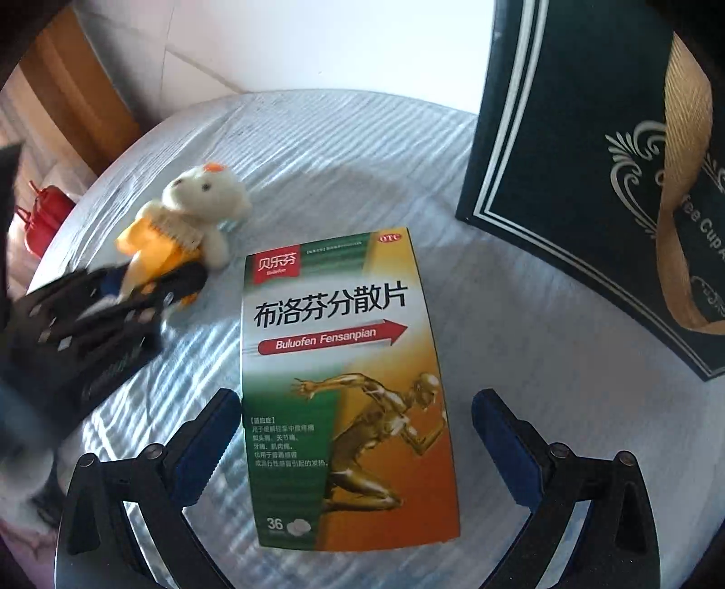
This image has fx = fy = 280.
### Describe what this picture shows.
A medicine box stands out between the open jaws of a gripper on a silvery covered surface, with a small plush toy and another black gripper to the left and a dark bag with a tan ribbon handle to the right.

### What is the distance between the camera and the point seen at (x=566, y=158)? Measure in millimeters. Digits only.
69

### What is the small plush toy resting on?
a silvery, wrinkled table covering

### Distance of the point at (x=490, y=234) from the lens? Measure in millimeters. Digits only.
140

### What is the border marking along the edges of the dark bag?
white double lines

